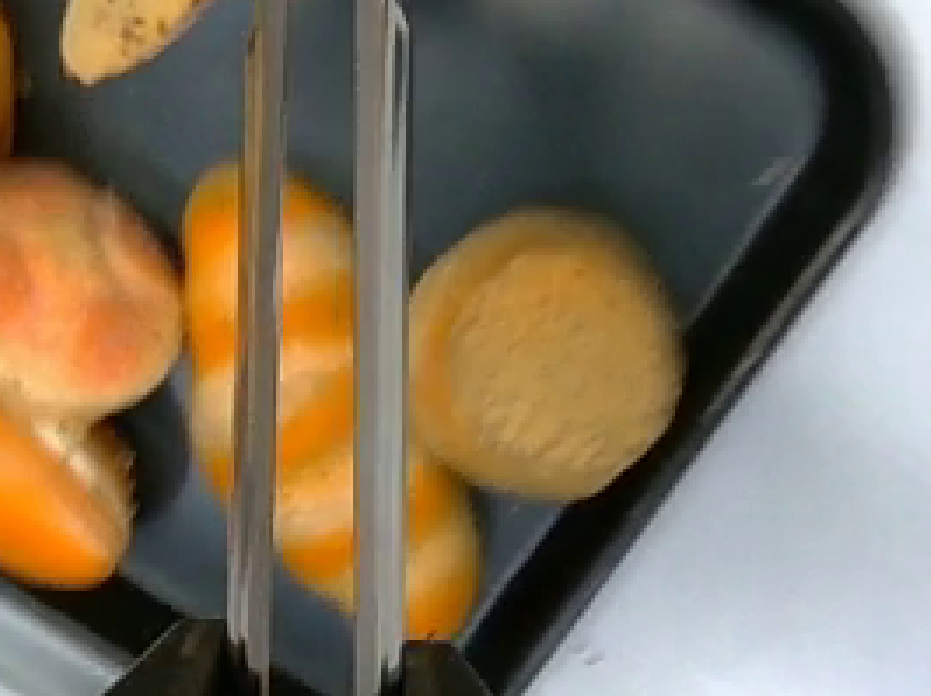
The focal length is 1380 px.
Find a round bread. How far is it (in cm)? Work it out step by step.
Location: (544, 334)
Edges: (546, 211), (546, 498)
Span in the image = 498 - 211 = 287 px
Physical span ~ 6.7 cm
Distance from the camera = focal length * physical span / span in the image = 1380 * 6.7 / 287 = 32.2 cm
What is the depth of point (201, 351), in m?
0.340
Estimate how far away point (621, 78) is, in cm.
32.7
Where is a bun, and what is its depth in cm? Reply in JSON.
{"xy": [22, 491], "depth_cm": 33.6}
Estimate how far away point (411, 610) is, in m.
0.347
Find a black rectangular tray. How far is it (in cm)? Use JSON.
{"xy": [628, 64], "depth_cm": 32.5}
